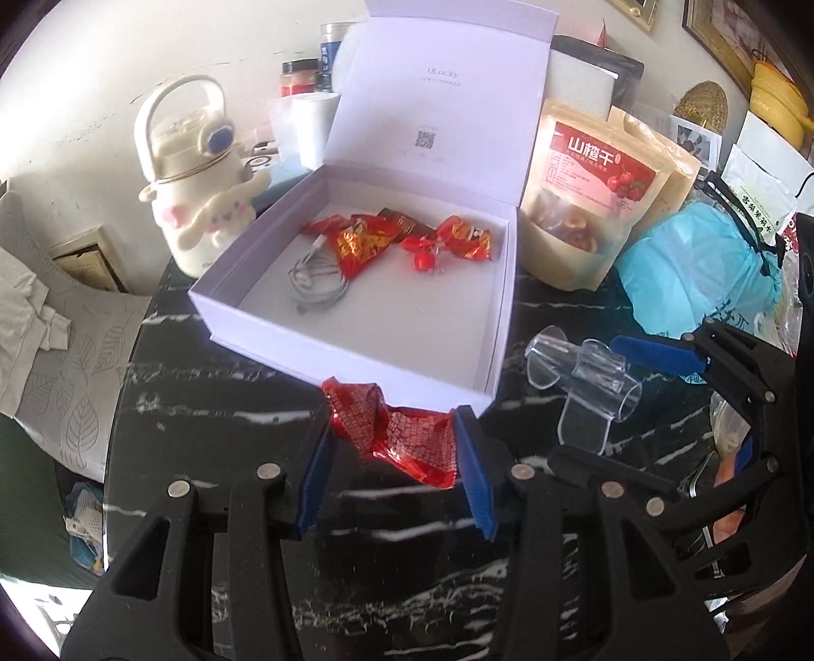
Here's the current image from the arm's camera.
the lid at pixel <442, 95> distance from viewpoint (inches): 11
the red candy wrapper at pixel <467, 242> length estimate (inches): 2
closest between the cream kettle-shaped bottle and the red candy wrapper at pixel <467, 242>: cream kettle-shaped bottle
depth at the box at pixel <433, 131> (inches): 11
